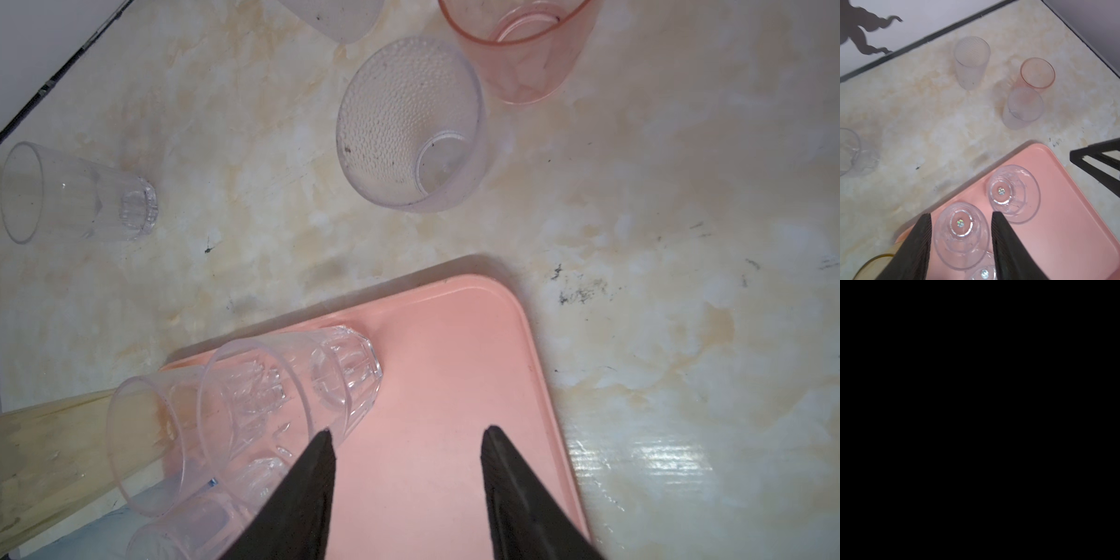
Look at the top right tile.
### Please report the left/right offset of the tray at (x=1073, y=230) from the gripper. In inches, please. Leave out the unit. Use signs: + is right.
+9.0

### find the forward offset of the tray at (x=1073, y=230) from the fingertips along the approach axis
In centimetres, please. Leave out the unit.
13.4

